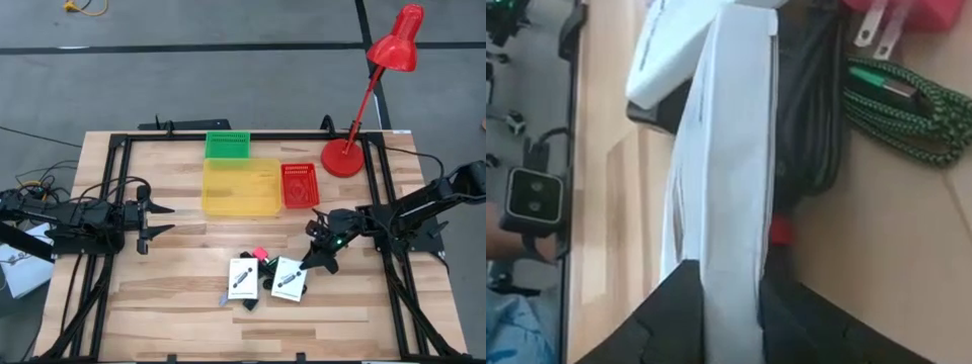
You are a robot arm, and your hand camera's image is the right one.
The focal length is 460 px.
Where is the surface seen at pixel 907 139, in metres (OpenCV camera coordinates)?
(0.061, -0.015, 0.166)

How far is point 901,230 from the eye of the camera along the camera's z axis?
0.551ft

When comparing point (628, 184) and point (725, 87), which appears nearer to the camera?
point (725, 87)

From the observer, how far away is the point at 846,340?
68 millimetres

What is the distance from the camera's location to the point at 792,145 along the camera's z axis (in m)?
0.171

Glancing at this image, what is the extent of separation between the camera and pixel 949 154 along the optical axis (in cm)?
15.7

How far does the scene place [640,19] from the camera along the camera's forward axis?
0.371 m

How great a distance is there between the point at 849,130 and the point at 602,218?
0.203 meters

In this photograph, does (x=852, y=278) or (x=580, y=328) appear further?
(x=580, y=328)

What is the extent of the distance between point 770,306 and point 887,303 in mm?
92

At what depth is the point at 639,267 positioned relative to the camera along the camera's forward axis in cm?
28.0

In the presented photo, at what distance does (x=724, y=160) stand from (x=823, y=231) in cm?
10.1

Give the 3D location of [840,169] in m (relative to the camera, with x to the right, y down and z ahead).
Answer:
(0.045, -0.005, 0.193)

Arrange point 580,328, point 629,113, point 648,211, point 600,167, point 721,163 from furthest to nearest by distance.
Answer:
point 600,167 → point 580,328 → point 648,211 → point 629,113 → point 721,163

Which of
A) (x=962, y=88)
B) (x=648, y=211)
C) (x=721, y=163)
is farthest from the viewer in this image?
(x=648, y=211)

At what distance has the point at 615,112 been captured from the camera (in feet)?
1.181

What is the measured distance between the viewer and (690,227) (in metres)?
0.105

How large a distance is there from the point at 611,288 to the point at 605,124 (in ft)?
0.455

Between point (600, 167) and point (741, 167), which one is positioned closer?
point (741, 167)

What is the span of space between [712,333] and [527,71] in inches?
149.49

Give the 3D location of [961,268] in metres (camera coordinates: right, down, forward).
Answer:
(0.072, 0.027, 0.151)

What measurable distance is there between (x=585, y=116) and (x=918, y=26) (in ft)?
0.979

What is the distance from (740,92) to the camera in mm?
106
